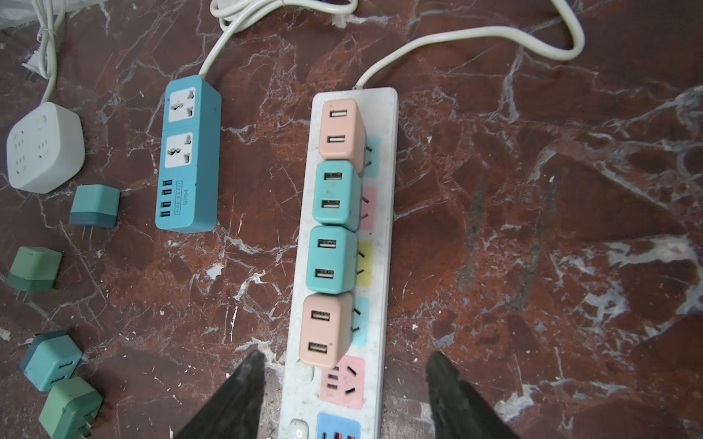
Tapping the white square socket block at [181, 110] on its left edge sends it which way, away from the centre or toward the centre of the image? Toward the centre
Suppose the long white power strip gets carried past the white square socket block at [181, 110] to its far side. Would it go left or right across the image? Left
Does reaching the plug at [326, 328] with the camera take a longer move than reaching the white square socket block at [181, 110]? No
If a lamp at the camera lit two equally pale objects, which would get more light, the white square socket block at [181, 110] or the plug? The plug
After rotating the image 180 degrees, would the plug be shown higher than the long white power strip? No
